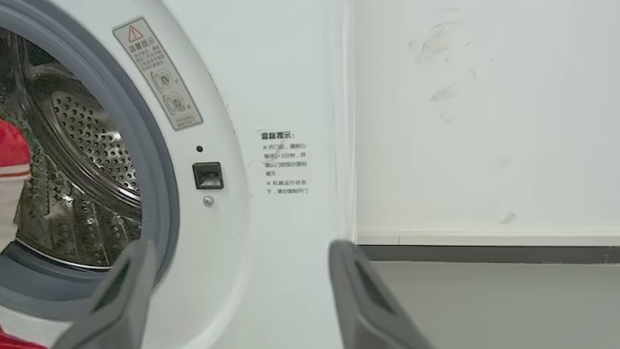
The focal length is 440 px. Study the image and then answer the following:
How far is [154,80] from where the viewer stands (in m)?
0.315

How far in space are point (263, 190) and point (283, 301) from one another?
0.339ft

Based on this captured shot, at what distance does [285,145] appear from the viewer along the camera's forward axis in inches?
12.01

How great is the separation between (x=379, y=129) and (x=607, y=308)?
53.1cm

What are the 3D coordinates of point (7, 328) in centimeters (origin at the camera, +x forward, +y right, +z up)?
(45.5, -35.8, -18.0)

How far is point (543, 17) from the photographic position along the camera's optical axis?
2.701ft

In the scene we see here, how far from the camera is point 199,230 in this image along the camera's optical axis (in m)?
0.365

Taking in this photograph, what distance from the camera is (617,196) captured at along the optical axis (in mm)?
925

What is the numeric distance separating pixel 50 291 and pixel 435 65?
0.740 metres

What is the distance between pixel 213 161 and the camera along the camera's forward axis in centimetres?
33.6

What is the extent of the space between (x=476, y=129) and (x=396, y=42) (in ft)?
0.738

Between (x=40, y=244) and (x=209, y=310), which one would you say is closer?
(x=209, y=310)

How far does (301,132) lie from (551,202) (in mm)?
803

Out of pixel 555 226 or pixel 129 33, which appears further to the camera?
pixel 555 226

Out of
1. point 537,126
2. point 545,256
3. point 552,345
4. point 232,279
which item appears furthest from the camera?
point 545,256

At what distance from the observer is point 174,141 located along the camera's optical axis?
333mm

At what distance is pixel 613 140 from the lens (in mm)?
887

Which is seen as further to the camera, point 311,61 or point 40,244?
point 40,244

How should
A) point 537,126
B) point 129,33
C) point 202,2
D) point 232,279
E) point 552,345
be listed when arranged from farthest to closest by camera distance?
point 537,126 → point 552,345 → point 232,279 → point 129,33 → point 202,2

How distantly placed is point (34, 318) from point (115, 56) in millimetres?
327

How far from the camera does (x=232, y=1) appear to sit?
0.891ft

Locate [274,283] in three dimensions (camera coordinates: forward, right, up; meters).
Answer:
(0.354, -0.030, -0.089)

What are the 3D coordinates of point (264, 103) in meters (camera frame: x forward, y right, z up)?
(0.295, -0.031, 0.046)
